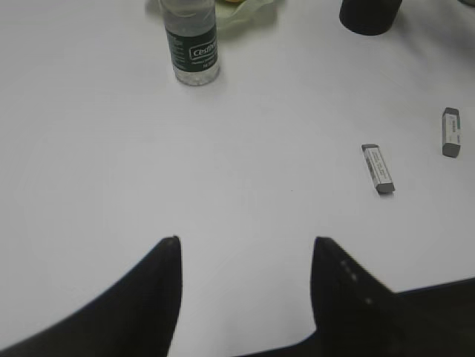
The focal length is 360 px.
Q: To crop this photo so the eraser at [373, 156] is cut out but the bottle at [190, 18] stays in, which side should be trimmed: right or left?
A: right
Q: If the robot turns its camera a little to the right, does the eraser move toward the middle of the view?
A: yes
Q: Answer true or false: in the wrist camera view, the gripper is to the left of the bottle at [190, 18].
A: false
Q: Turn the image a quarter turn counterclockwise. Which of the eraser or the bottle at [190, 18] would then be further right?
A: the eraser
